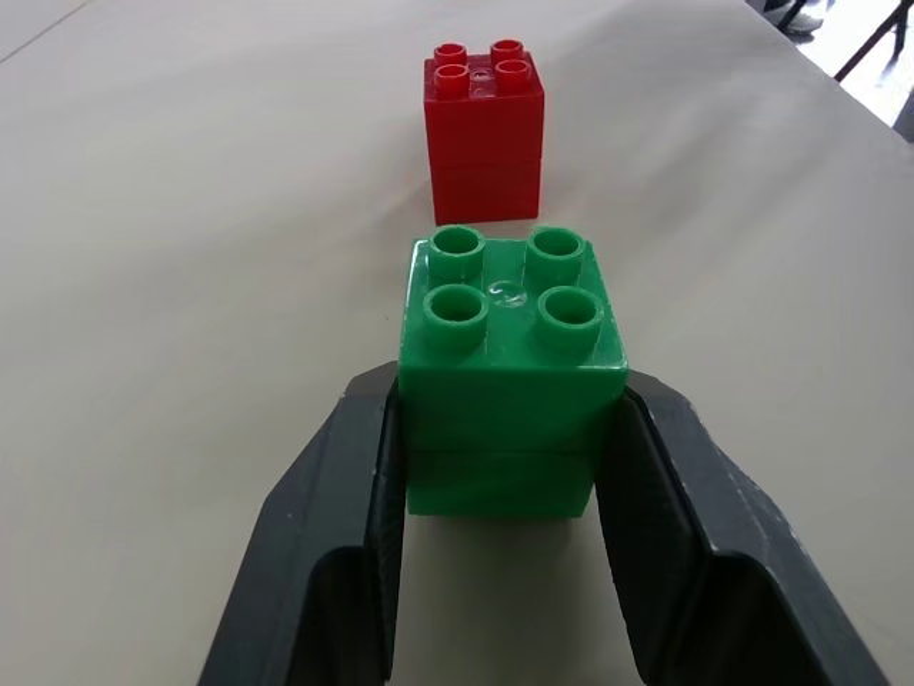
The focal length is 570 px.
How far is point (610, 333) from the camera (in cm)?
8.3
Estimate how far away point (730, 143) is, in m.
0.199
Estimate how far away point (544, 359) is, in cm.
7.9
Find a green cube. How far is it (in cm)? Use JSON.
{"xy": [506, 375], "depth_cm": 7.8}
